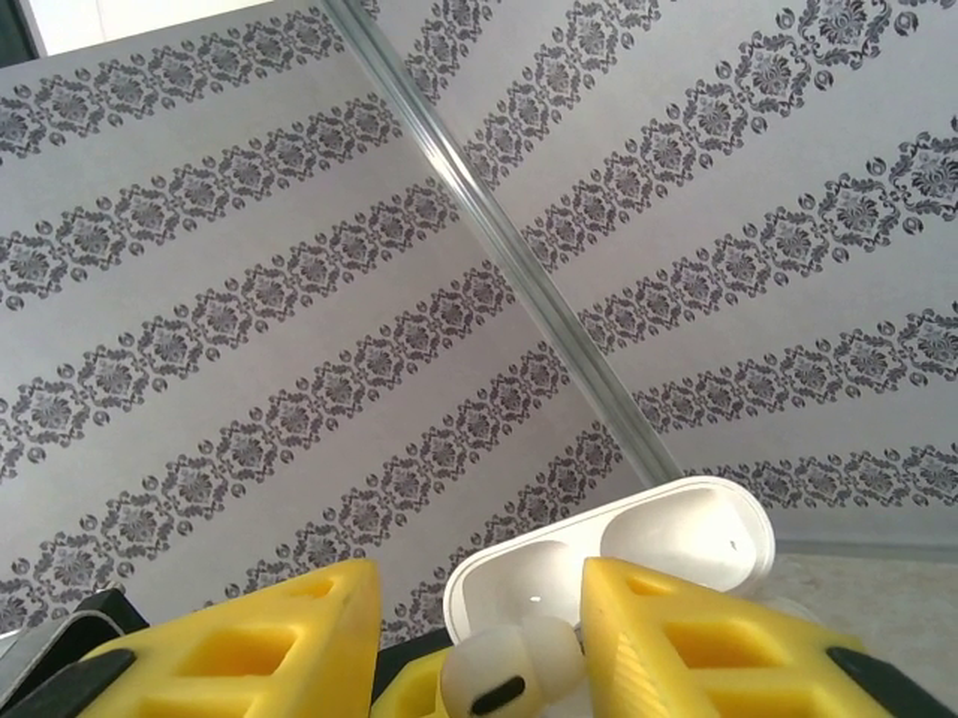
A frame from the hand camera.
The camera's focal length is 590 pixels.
EE-frame delta to the earbud near column 509, row 675: 4 millimetres right / 2 millimetres down / 14 millimetres back
the open charging case near column 659, row 546 lateral position vs fingertips: 31 millimetres right
remaining TCP advance to the open charging case near column 659, row 546: 9 millimetres
